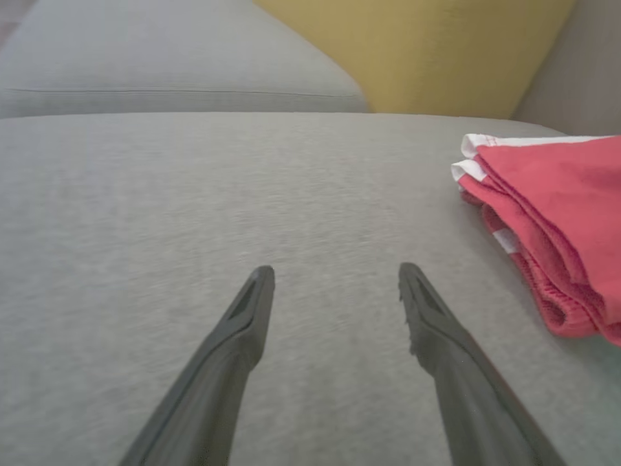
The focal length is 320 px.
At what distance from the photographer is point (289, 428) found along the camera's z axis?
0.109 metres

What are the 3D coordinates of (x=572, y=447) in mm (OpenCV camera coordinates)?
(111, 91, 117)

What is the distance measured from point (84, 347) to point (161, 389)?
0.034 m

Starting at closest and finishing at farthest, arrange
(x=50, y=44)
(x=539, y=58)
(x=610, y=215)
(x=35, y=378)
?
(x=35, y=378), (x=610, y=215), (x=50, y=44), (x=539, y=58)

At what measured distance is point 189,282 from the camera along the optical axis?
0.147 metres

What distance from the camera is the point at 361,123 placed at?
33.1 centimetres

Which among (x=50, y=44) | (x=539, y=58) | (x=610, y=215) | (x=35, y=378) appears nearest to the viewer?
(x=35, y=378)

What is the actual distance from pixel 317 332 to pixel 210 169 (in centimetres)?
13.7

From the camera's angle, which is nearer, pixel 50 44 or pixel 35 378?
pixel 35 378

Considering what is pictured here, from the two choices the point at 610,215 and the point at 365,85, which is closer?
the point at 610,215

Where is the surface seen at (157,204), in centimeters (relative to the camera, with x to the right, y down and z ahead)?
(-8.5, -1.6, 18.4)

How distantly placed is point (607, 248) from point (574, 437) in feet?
0.306

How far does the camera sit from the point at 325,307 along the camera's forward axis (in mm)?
147

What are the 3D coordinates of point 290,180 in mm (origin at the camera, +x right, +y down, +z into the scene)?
(-13, -36, 220)

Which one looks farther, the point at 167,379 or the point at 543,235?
the point at 543,235

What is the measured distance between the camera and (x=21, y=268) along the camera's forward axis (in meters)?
0.140

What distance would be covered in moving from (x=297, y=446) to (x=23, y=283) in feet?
0.427

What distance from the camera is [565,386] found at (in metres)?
0.136

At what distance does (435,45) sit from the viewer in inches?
19.98

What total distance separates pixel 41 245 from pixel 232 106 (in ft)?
1.211

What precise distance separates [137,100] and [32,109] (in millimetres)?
115

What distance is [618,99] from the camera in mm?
514

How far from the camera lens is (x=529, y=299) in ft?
0.560
